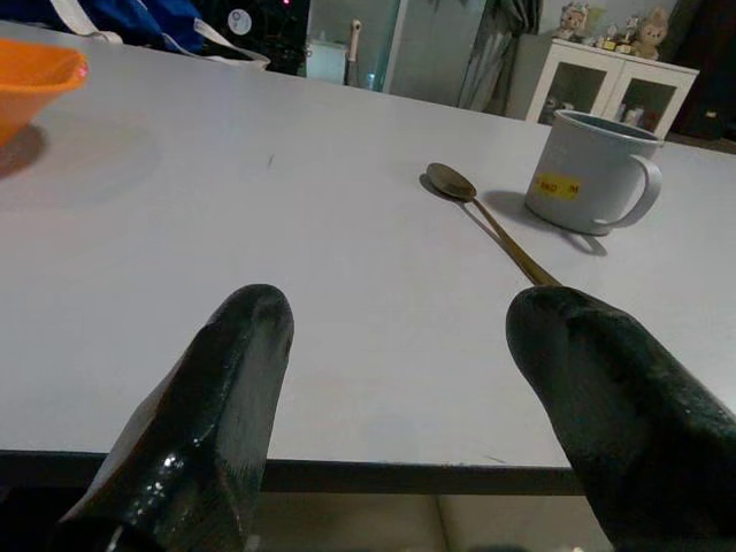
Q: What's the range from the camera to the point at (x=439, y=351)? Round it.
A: 20 cm
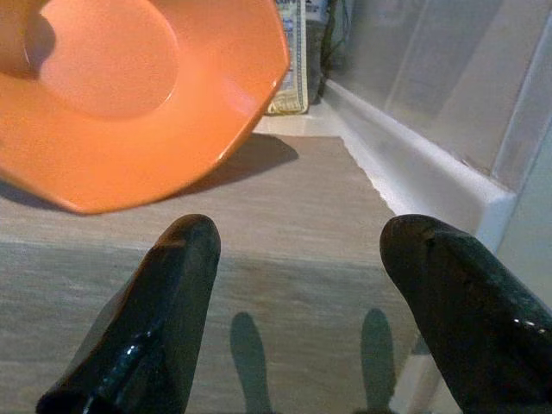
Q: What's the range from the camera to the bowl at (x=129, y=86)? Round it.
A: 22 cm
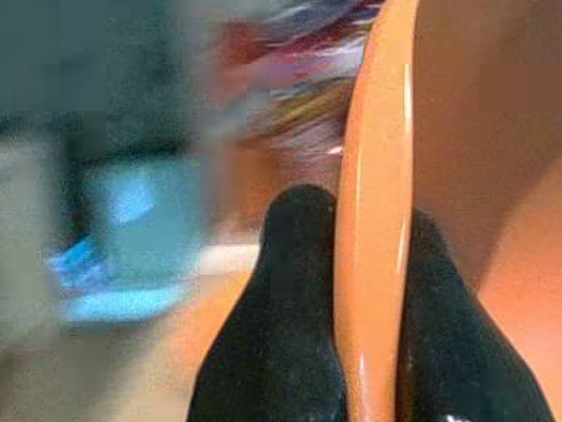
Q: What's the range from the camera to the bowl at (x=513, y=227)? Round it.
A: 16 cm
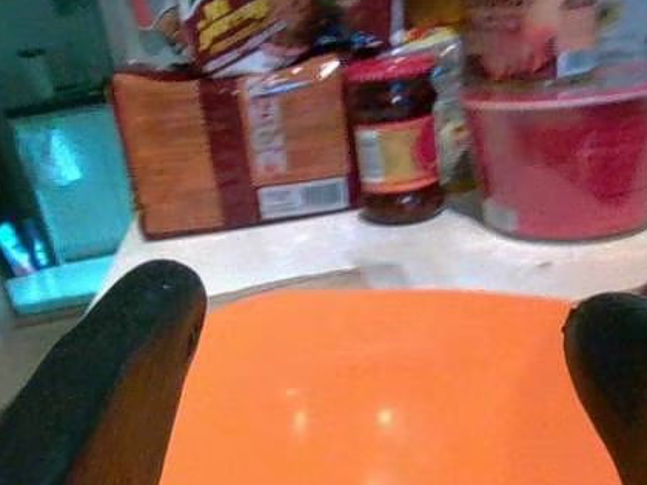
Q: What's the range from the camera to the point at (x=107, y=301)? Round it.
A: 9 cm
